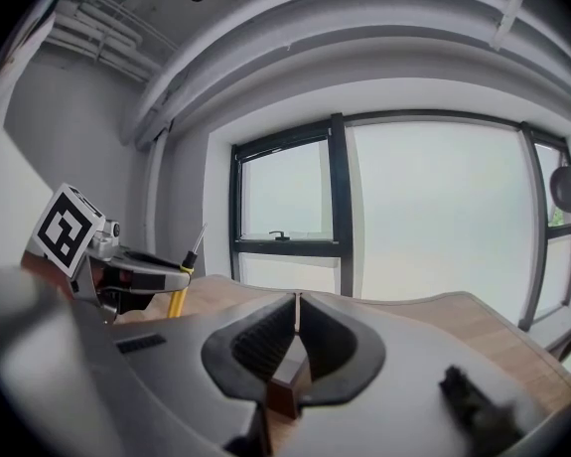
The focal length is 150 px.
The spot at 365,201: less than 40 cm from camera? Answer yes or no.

no

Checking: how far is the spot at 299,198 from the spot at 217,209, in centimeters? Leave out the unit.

64.5

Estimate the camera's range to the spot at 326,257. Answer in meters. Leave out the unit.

0.955

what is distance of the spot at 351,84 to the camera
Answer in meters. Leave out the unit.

0.558

